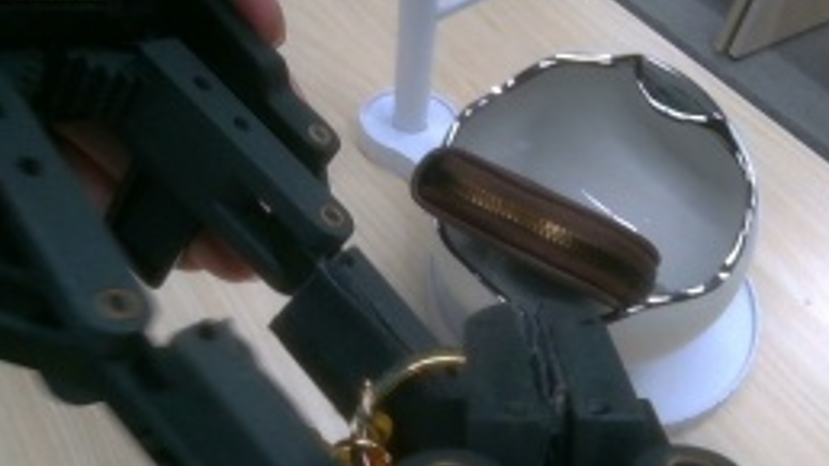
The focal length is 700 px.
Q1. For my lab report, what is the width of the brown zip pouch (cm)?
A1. 2.3

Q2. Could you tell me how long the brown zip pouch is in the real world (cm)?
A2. 9.2

